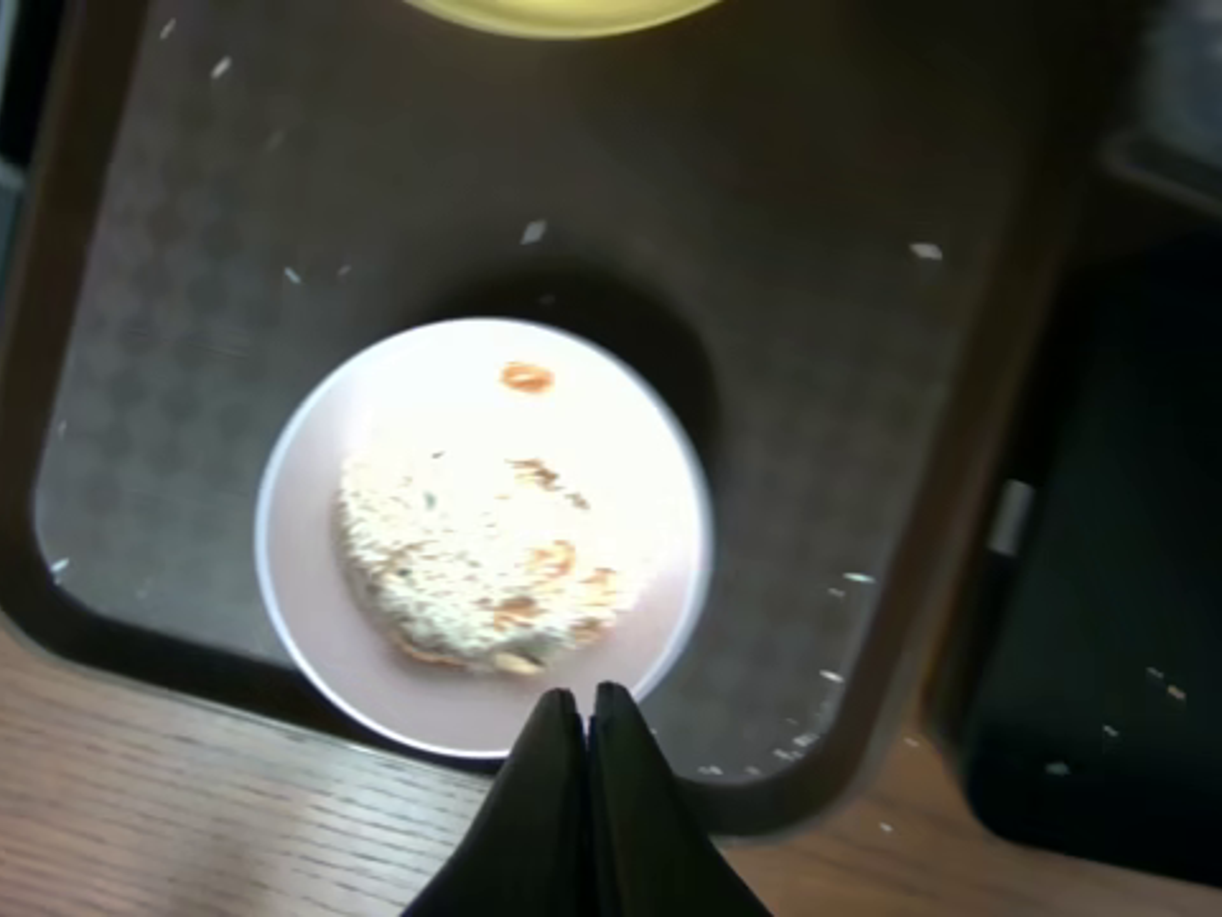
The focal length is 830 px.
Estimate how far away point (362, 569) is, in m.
0.253
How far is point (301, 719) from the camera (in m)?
0.261
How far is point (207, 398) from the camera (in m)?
0.258
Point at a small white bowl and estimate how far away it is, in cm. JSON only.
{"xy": [454, 711], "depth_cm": 24.3}
